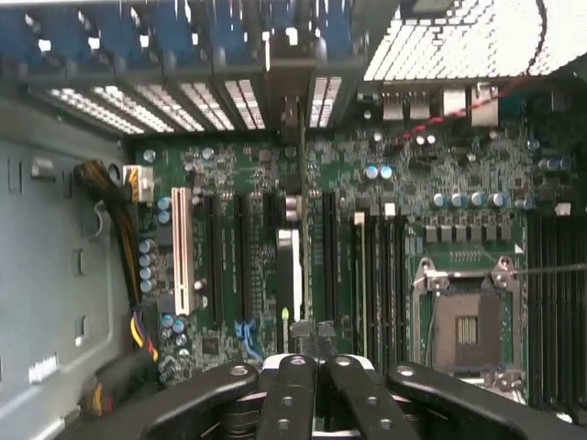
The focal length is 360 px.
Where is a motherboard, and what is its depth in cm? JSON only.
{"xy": [394, 236], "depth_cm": 24.9}
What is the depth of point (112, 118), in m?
0.21
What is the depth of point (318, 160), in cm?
25.5
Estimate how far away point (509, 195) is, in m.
0.25
